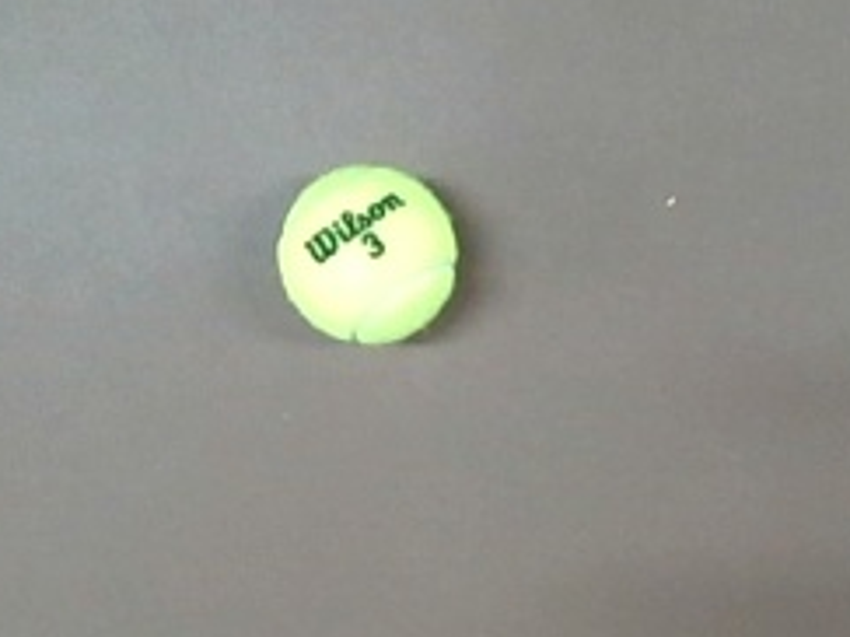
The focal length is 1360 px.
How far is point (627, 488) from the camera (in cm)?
57.8
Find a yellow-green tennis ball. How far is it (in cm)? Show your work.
Position in the image: (372, 253)
Edge pixels: (278, 253), (456, 253)
Span in pixels = 456 - 278 = 178 px
Real span ≈ 6.7 cm
Depth = focal length × real span / span in pixels = 1360 × 6.7 / 178 = 51.2 cm
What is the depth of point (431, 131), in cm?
55.1
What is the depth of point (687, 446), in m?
0.574
